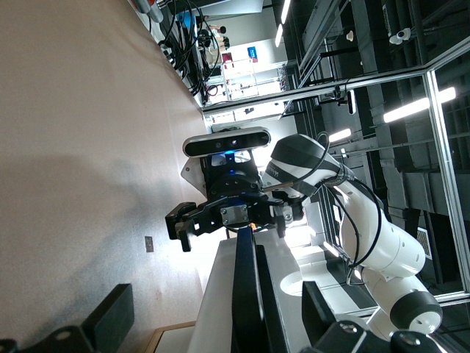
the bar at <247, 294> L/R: Right.
